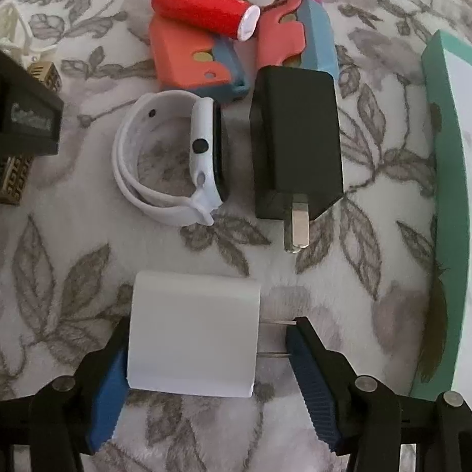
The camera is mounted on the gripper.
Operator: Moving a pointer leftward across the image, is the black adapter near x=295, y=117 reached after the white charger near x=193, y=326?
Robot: no
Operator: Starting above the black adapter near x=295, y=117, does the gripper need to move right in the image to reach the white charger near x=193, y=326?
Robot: no
